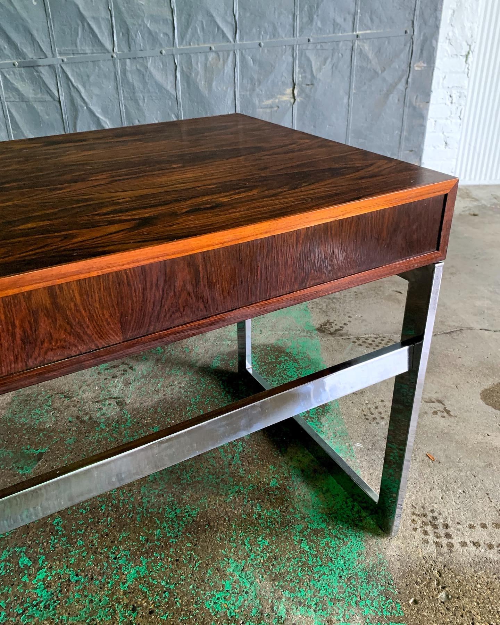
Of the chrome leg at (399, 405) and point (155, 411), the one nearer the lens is the chrome leg at (399, 405).
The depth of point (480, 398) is 1.90 meters.
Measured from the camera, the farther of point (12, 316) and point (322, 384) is point (322, 384).
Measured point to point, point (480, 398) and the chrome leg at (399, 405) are 0.50 meters apart.
